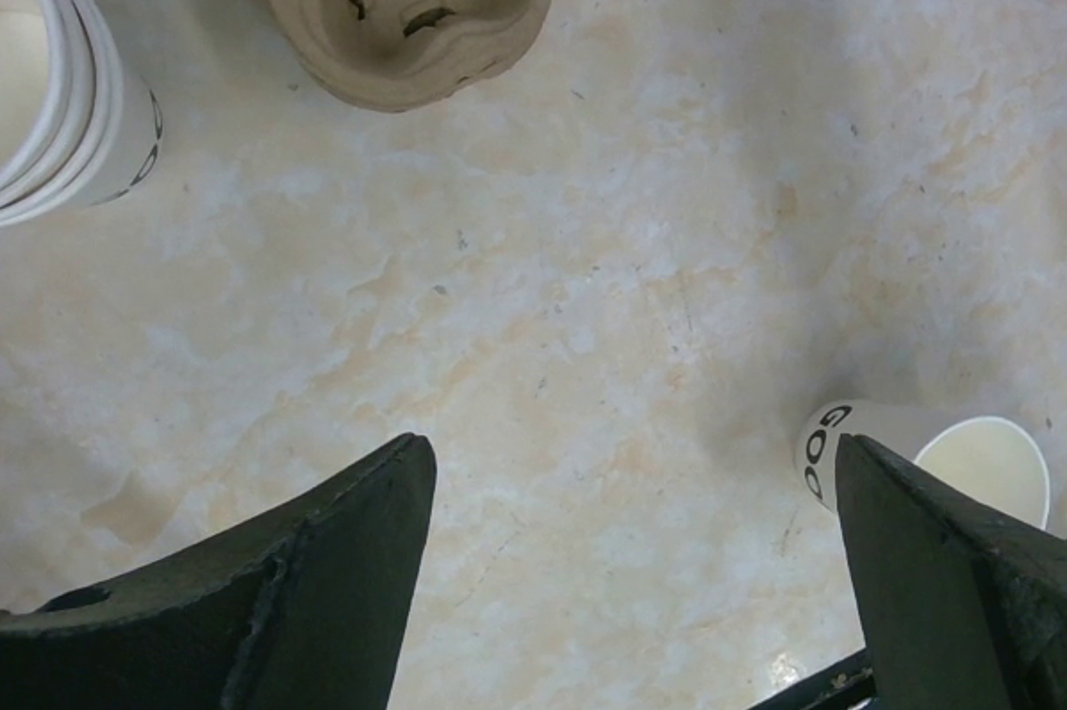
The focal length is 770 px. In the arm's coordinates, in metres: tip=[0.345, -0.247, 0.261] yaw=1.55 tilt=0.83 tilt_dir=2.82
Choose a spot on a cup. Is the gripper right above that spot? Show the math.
Cup: pixel (978, 452)
Where the gripper would land: (478, 348)
Gap right in the picture ≈ 0.234 m
Gap up in the picture ≈ -0.050 m
Picture right, in the arm's axes = (cos(yaw), sin(yaw)) = (cos(1.55), sin(1.55)) = (0.021, 1.000)
Picture up, in the arm's axes = (-sin(yaw), cos(yaw)) = (-1.000, 0.021)
Move = gap right × picture right + gap up × picture up = 0.234 × (0.021, 1.000) + (-0.050) × (-1.000, 0.021) = (0.055, 0.233) m
Goal = tip + move = (0.345, -0.247) + (0.055, 0.233) = (0.400, -0.014) m
Length of the move = √(0.055² + 0.233²) = 0.239 m
Lined up (within 0.02 m)? 0.239 ≥ 0.02, so no
